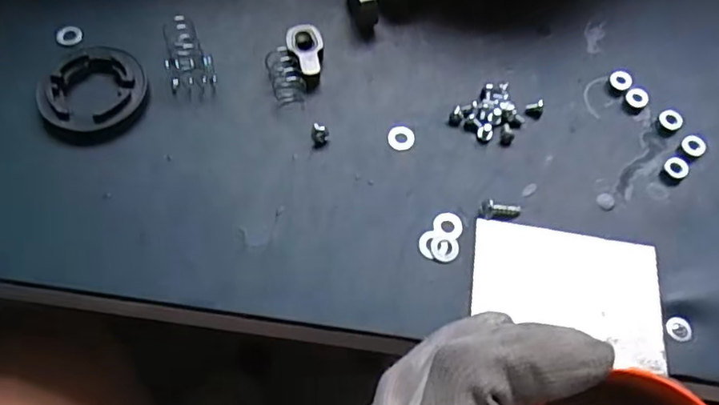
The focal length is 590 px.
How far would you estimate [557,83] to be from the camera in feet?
0.951

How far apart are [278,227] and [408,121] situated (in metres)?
0.079

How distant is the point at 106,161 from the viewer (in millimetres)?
259

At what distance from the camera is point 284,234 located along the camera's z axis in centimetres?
24.7

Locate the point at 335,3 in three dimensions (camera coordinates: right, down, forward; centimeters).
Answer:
(-1.2, -10.3, 30.6)

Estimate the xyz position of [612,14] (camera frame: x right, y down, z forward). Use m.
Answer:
(0.133, -0.099, 0.311)

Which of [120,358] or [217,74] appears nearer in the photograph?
[217,74]

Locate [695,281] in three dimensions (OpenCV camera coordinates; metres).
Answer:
(0.138, 0.033, 0.244)

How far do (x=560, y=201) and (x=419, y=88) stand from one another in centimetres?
8.4

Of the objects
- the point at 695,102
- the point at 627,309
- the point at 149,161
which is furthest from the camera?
the point at 695,102

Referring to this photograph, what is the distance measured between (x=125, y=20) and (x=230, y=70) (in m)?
0.063

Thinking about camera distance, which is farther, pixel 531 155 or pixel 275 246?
pixel 531 155

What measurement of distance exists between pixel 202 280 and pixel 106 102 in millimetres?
95

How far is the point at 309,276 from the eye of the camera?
0.239 m

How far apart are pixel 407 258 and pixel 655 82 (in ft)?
0.522

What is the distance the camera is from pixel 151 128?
0.267 meters

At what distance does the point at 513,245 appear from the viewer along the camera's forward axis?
0.795ft

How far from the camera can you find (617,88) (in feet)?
0.939

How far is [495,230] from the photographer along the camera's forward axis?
9.66 inches

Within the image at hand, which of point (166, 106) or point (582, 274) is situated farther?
point (166, 106)

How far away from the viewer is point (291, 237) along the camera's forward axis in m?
0.246

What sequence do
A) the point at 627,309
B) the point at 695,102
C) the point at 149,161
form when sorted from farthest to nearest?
the point at 695,102 → the point at 149,161 → the point at 627,309

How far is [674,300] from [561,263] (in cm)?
4.7
